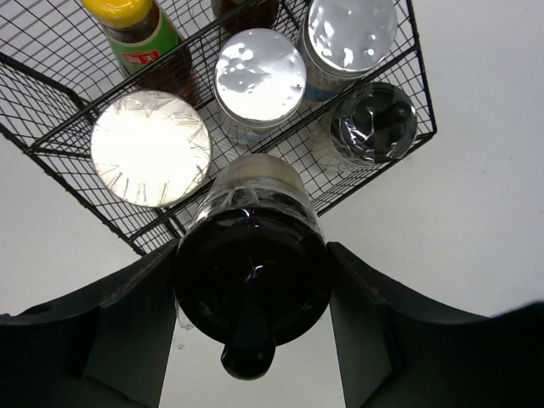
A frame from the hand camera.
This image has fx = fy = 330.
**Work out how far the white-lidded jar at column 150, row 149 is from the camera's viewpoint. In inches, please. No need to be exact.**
The white-lidded jar at column 150, row 149 sits about 7 inches away.

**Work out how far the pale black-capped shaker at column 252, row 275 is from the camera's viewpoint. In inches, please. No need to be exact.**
The pale black-capped shaker at column 252, row 275 sits about 5 inches away.

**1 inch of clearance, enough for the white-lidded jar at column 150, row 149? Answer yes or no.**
No.

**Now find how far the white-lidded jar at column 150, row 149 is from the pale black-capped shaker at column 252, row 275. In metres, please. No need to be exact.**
roughly 0.11 metres

